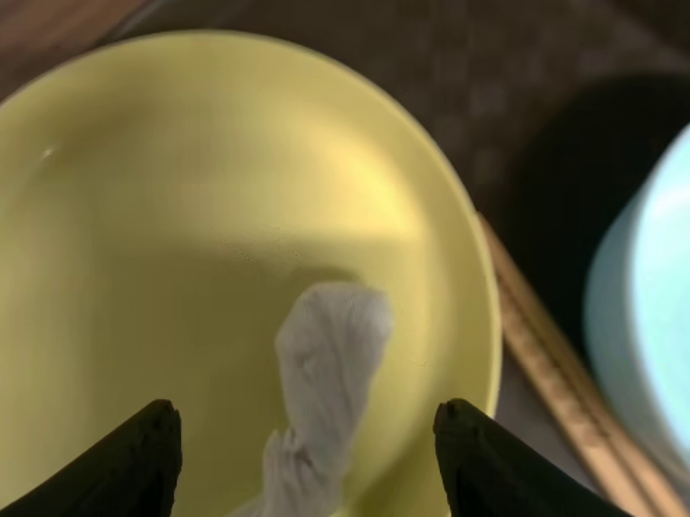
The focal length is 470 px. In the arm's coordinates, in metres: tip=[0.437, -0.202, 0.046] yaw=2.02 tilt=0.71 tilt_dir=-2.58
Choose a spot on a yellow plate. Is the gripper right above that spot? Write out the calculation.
Yellow plate: at (201, 174)
Where the gripper would land: (314, 412)
Offset right in the image ≈ -0.040 m
Offset up in the image ≈ 0.077 m
Image right, in the arm's axes = (cos(yaw), sin(yaw)) = (cos(2.02), sin(2.02)) = (-0.434, 0.901)
Image up, in the arm's axes = (-sin(yaw), cos(yaw)) = (-0.901, -0.434)
Move = offset right × image right + offset up × image up = -0.040 × (-0.434, 0.901) + 0.077 × (-0.901, -0.434) = (-0.052, -0.069) m
Target = tip + move = (0.437, -0.202) + (-0.052, -0.069) = (0.385, -0.271) m
Length of the move = √((-0.052)² + (-0.069)²) = 0.086 m
Lined up (within 0.02 m)? 0.086 ≥ 0.02, so no
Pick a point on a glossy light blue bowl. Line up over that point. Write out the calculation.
Glossy light blue bowl: at (673, 287)
Where the gripper would land: (314, 412)
Offset right in the image ≈ 0.105 m
Offset up in the image ≈ 0.036 m
Image right, in the arm's axes = (cos(yaw), sin(yaw)) = (cos(2.02), sin(2.02)) = (-0.434, 0.901)
Image up, in the arm's axes = (-sin(yaw), cos(yaw)) = (-0.901, -0.434)
Move = offset right × image right + offset up × image up = 0.105 × (-0.434, 0.901) + 0.036 × (-0.901, -0.434) = (-0.078, 0.079) m
Target = tip + move = (0.437, -0.202) + (-0.078, 0.079) = (0.359, -0.123) m
Length of the move = √((-0.078)² + 0.079²) = 0.111 m
Lined up before moving (within 0.02 m)? 0.111 ≥ 0.02, so no
